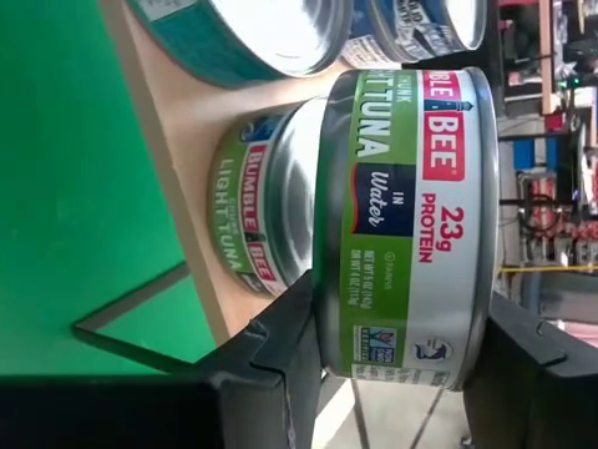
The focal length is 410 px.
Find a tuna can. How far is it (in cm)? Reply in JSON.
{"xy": [243, 43], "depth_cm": 11.7}
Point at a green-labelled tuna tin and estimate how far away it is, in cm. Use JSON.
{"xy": [406, 213], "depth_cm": 7.5}
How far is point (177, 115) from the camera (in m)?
0.135
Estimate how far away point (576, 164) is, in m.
2.574
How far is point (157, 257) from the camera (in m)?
0.287
